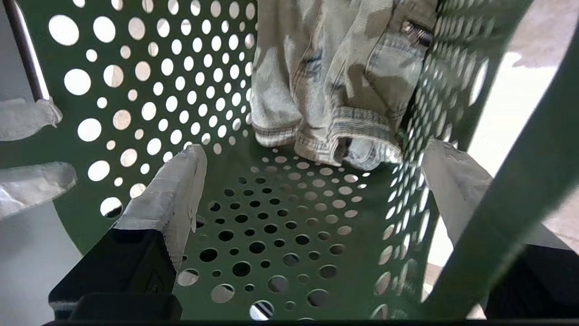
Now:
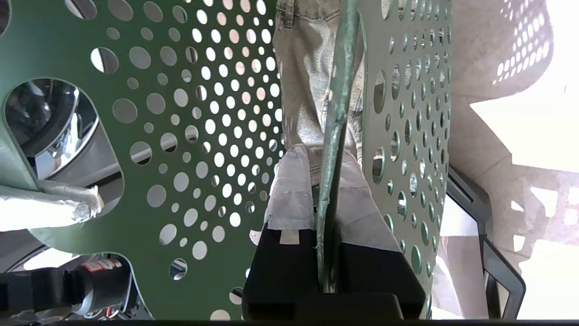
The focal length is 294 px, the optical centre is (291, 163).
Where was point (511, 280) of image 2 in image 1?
out of view
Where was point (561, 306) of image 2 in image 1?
out of view
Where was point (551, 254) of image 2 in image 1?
out of view
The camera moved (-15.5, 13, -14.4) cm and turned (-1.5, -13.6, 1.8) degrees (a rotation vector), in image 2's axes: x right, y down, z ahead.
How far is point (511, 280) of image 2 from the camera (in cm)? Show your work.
Same point in image 1: out of view, so can't triangulate
Depth ≈ 44.9 cm
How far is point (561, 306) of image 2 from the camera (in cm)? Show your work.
Same point in image 1: out of view, so can't triangulate
Depth ≈ 65.3 cm
